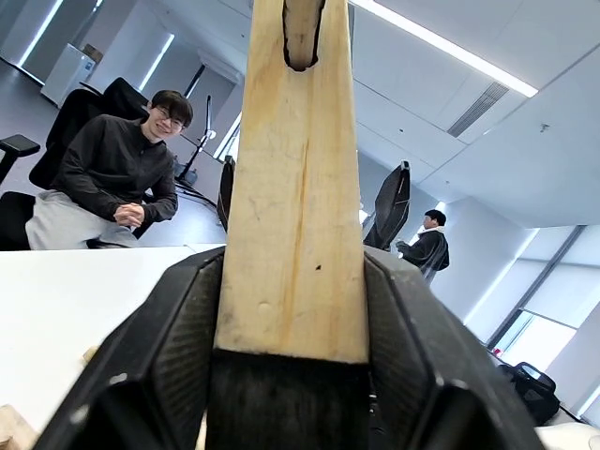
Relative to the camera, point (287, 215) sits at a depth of 9 centimeters.
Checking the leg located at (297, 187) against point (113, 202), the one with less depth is the leg located at (297, 187).
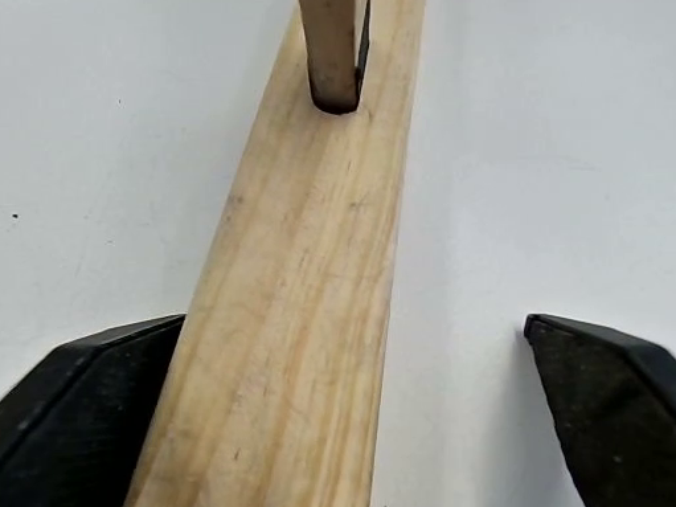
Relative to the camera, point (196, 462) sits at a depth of 7 centimeters.
